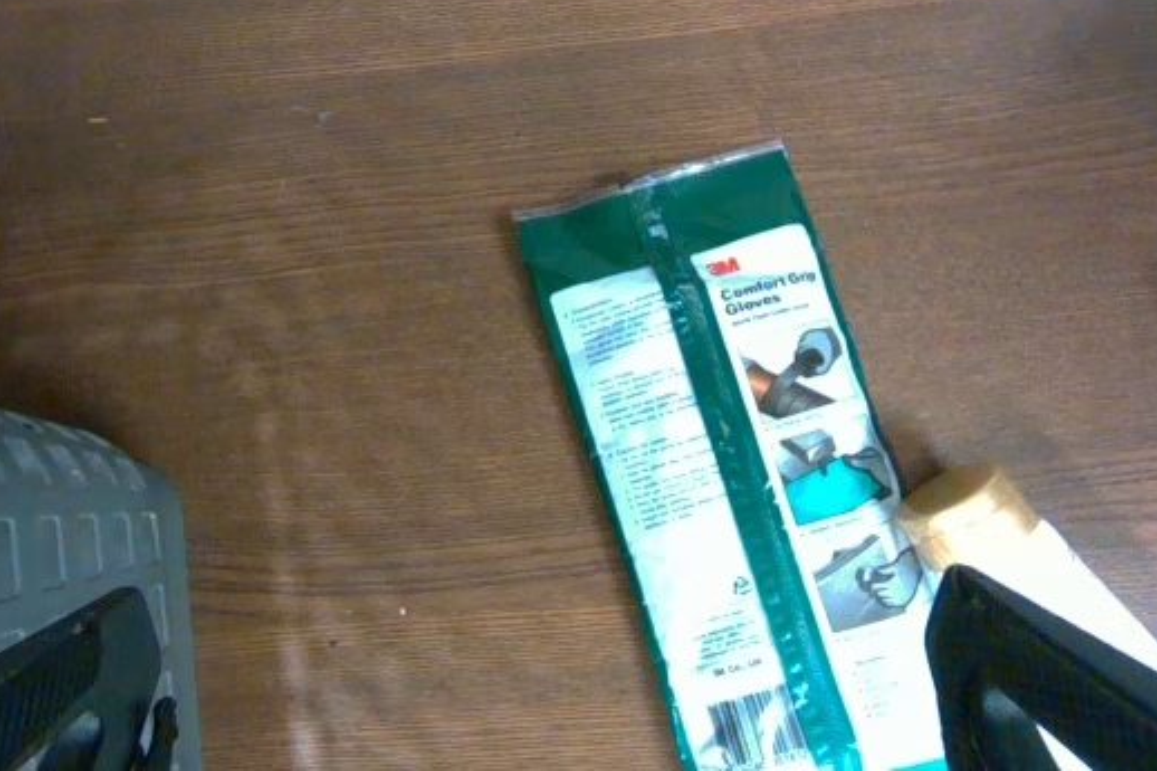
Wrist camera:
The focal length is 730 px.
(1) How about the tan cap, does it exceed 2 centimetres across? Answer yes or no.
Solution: yes
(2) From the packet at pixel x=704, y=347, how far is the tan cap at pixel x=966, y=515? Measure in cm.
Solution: about 12.7 centimetres
